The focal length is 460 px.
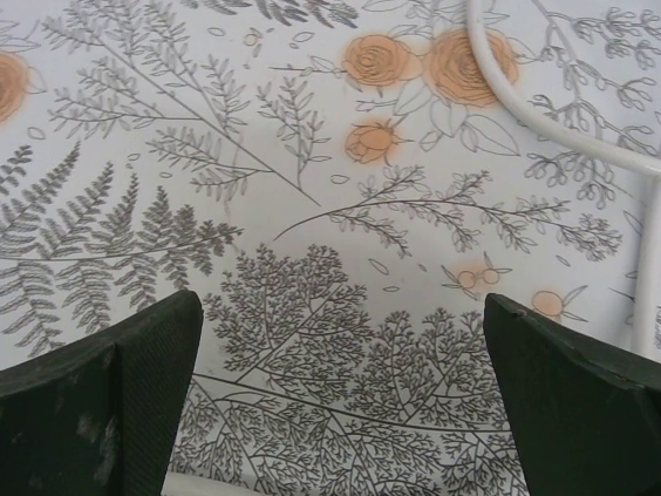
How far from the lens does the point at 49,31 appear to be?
0.21 metres

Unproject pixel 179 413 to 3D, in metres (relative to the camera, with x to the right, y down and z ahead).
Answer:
(-0.042, 0.047, 0.130)

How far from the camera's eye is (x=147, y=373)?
108 mm

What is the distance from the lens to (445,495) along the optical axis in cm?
15.4

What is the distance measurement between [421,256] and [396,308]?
22 millimetres

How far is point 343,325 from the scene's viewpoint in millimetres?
171

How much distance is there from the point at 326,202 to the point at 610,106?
0.12 metres

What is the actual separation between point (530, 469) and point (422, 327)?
6.4cm

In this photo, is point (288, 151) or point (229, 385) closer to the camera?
point (229, 385)

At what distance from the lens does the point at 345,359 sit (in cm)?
16.8

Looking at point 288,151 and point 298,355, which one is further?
point 288,151

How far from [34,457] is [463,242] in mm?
148

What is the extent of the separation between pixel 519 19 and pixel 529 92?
0.04 m

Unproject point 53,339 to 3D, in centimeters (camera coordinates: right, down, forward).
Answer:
(-10.6, 3.5, 17.6)

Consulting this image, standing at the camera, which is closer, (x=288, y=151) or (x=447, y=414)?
(x=447, y=414)

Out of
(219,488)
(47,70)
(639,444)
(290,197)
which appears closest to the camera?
(639,444)

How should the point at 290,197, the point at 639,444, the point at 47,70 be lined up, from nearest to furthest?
the point at 639,444, the point at 290,197, the point at 47,70

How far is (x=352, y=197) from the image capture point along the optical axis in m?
0.18

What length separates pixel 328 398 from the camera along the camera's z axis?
0.541 feet

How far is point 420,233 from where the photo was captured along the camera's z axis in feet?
0.58

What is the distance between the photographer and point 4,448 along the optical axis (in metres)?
0.06

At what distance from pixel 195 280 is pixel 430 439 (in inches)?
4.11

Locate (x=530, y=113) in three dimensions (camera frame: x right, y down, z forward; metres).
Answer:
(0.082, -0.055, 0.185)
